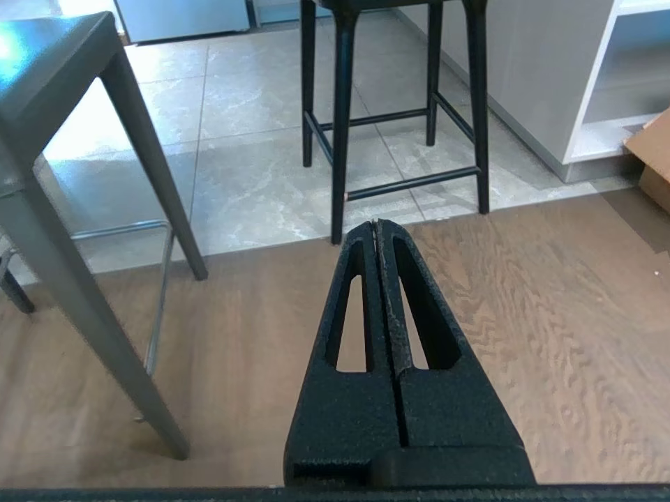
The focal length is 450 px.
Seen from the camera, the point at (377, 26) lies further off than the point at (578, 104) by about 1246 mm.
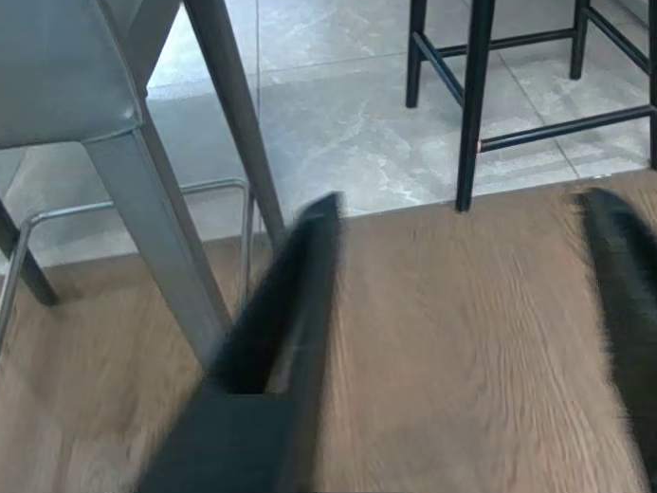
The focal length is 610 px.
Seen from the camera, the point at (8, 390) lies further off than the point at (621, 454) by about 230 mm.
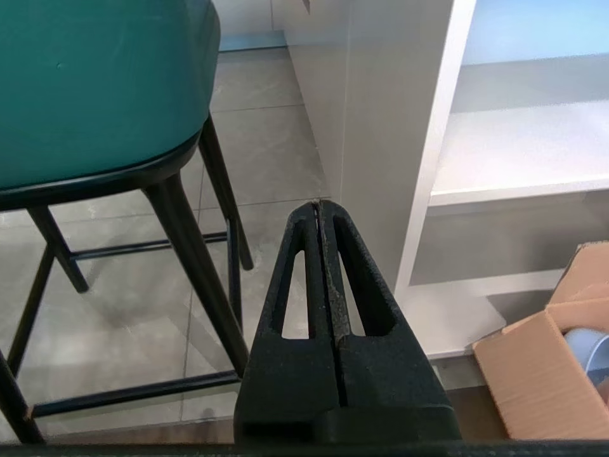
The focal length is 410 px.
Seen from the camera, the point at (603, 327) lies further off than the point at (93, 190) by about 308 mm.
